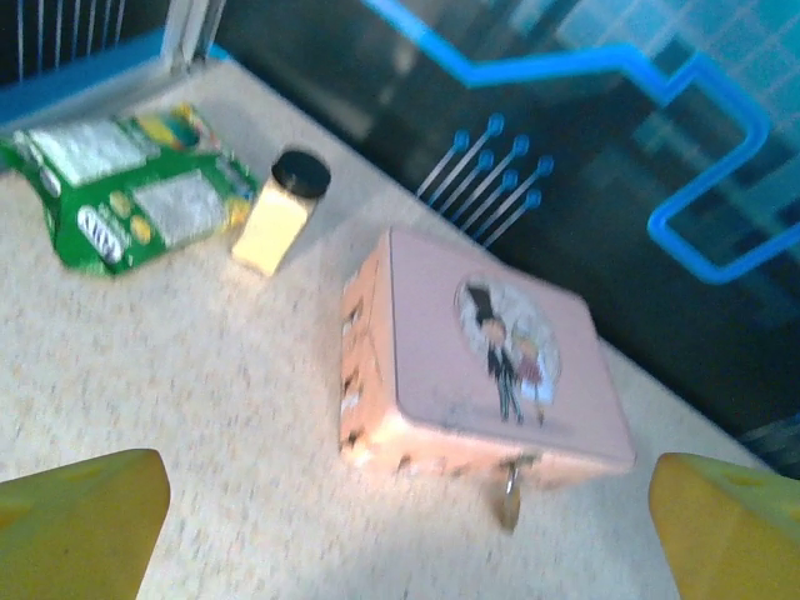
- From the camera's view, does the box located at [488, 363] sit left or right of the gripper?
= right
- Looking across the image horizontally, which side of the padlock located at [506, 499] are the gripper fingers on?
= left
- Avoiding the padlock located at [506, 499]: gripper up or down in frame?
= up
